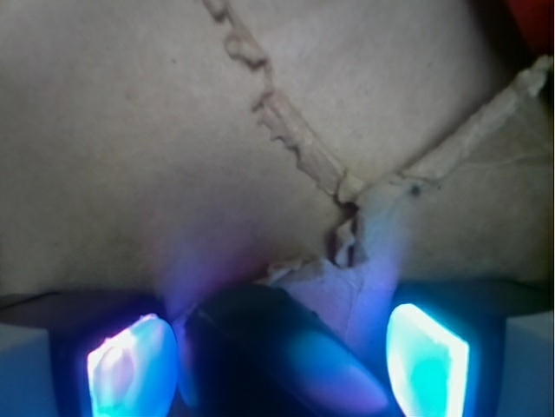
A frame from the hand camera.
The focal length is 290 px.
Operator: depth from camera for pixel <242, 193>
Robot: Approximately 53 mm.
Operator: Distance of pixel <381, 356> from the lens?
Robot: It's about 61 mm away.
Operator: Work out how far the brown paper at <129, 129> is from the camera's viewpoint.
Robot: Approximately 51 mm.
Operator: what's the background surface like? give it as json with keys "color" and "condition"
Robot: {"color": "brown", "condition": "torn and creased"}
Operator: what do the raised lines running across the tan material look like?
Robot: ragged, crinkled ridges
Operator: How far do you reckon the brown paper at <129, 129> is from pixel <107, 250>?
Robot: It's about 23 mm.
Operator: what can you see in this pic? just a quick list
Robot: torn brown paper or cardboard, dark object, glowing gripper fingers, bit of something red
